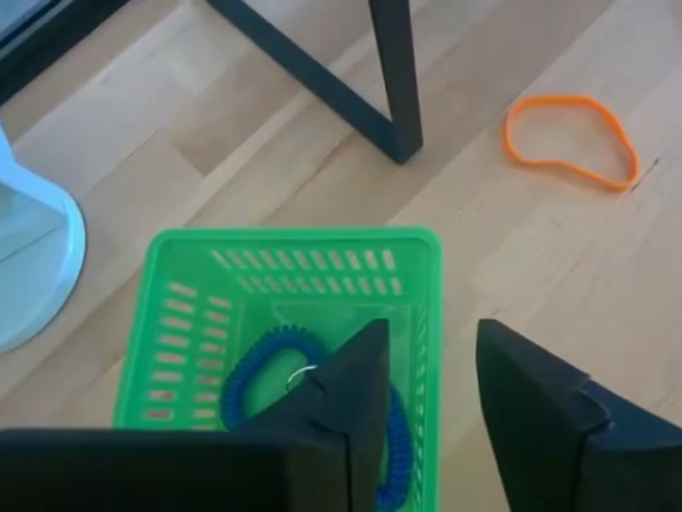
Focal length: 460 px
### Do you need to move left to be aligned with the blue coil? Yes or no?
yes

### if the hand moves 14 cm straight ahead, does it still fall short of the green basket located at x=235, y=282
Yes or no?
no

### How far should you strafe to line up with the green basket?
left 8.0 cm

